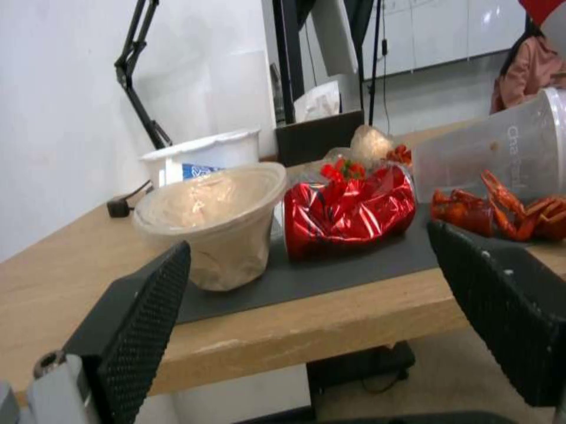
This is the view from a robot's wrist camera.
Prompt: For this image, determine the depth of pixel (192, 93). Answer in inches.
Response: roughly 30.4 inches

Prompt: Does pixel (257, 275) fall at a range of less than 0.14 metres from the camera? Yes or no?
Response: no

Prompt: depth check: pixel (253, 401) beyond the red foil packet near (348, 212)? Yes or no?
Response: yes

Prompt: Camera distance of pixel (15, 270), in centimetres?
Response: roughly 42.5 centimetres

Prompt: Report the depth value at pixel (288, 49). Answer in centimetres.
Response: roughly 89.7 centimetres

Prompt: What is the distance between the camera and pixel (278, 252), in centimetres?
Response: roughly 30.6 centimetres

